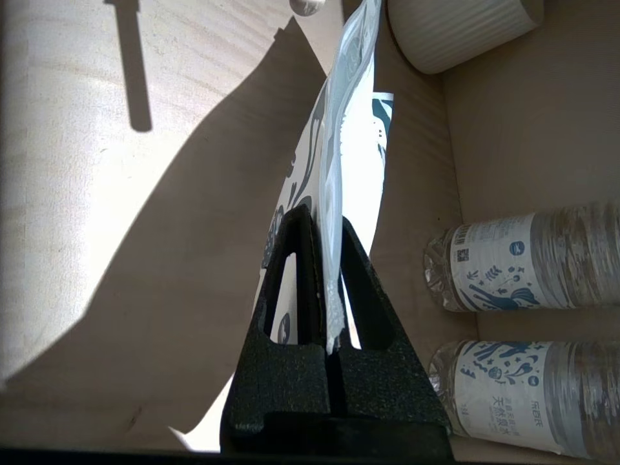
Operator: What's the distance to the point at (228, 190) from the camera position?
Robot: About 21.7 cm
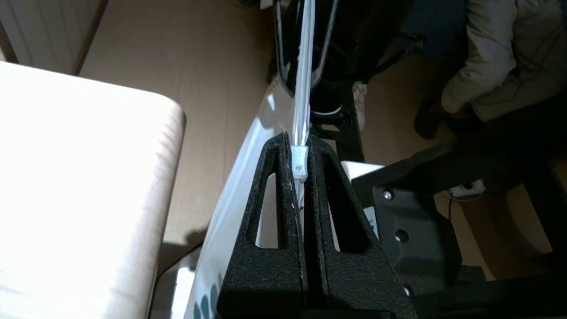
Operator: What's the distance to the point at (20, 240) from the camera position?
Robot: About 26.8 cm
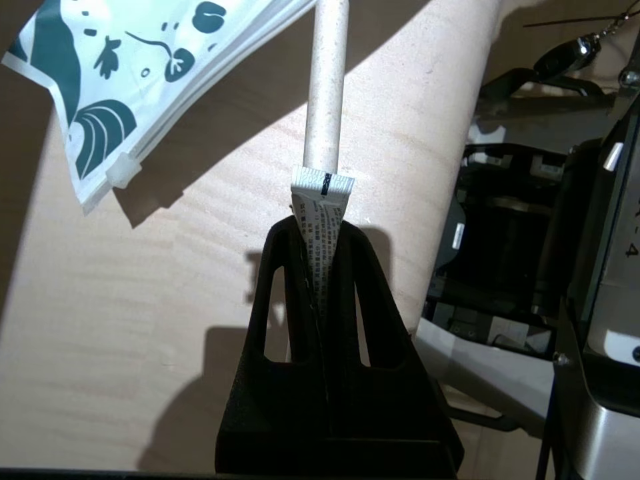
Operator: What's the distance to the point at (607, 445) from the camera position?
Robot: About 30.6 cm
